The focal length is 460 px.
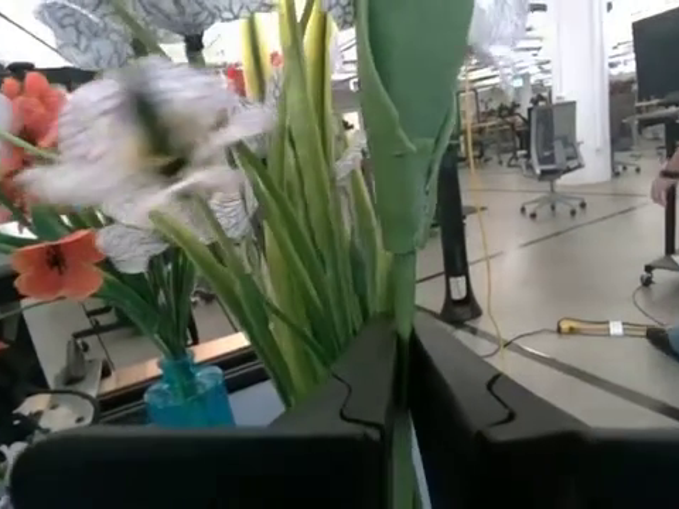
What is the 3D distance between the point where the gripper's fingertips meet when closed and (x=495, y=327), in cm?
266.3

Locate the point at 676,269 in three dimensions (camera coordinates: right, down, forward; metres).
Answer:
(2.037, 0.089, 2.643)

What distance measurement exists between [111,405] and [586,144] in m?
4.96

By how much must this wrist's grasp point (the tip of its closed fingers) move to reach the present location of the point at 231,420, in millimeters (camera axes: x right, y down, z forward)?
(-106, 121, 278)

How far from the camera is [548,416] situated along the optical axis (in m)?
0.06

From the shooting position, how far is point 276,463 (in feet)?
0.11

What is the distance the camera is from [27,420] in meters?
0.46

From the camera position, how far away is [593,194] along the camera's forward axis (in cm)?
455.3

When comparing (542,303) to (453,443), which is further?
(542,303)

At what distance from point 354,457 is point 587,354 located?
98.74 inches

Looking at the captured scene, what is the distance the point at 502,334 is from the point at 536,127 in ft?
8.99

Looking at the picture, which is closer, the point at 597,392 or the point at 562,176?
the point at 597,392

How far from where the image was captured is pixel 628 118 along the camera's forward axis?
436.6 centimetres

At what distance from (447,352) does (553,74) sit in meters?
5.08

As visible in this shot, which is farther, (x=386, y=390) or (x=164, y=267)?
(x=164, y=267)

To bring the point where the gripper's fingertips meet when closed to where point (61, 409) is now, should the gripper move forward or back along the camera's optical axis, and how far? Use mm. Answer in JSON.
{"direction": "forward", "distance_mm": 385}

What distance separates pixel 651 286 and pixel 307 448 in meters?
3.31

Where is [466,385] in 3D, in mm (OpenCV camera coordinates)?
(19, 20, 69)

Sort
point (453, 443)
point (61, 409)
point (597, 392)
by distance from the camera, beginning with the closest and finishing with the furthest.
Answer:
point (453, 443)
point (61, 409)
point (597, 392)

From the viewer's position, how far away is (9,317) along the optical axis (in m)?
0.45

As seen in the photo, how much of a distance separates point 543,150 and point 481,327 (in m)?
2.62

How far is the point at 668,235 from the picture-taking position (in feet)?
9.68

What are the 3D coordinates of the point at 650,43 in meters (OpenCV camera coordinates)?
(1.794, -1.222, 2.536)

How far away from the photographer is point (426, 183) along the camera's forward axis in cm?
8.7

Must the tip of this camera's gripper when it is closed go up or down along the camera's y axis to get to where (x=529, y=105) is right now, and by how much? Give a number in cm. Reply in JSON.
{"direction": "up", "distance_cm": 152.3}

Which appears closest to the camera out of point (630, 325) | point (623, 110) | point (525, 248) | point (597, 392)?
point (597, 392)

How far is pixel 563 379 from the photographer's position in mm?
2010
